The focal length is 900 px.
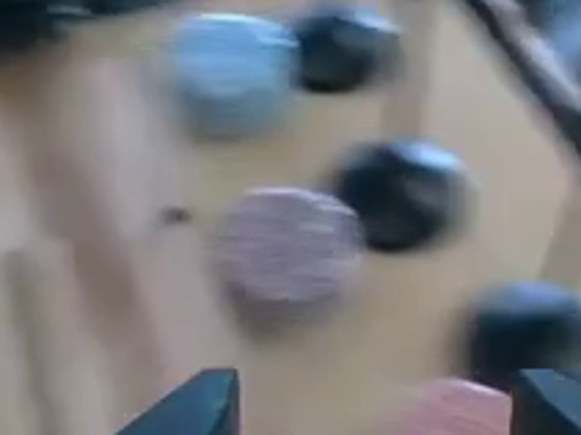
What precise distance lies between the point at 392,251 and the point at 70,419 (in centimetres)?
23.7

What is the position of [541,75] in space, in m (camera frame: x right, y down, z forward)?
(0.194, -0.109, 0.692)

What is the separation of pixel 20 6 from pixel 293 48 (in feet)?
0.726

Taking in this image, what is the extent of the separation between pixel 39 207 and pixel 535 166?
0.359 metres

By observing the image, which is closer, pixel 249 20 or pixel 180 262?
pixel 180 262

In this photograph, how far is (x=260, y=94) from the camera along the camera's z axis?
656 millimetres

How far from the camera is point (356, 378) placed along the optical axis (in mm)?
559

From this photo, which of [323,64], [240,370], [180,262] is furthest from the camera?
[323,64]

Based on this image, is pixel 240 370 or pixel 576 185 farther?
pixel 576 185

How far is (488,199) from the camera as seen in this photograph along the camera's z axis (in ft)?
2.071

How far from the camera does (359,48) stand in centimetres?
68.8

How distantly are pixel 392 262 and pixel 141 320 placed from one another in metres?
0.172

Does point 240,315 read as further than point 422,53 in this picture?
No

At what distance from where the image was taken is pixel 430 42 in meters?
0.723

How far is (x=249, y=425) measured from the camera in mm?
545

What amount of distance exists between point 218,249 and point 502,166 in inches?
8.46

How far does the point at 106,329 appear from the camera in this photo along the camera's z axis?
589mm

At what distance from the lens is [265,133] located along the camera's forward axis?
67.7 cm

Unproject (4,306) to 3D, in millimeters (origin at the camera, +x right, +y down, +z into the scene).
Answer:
(-192, 60, 602)

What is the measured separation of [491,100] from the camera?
0.685 meters

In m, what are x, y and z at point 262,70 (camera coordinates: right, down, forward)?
(-0.020, -0.107, 0.659)

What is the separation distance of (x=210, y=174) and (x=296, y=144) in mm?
68

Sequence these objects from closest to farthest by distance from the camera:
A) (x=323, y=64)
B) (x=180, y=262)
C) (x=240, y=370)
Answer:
(x=240, y=370) → (x=180, y=262) → (x=323, y=64)
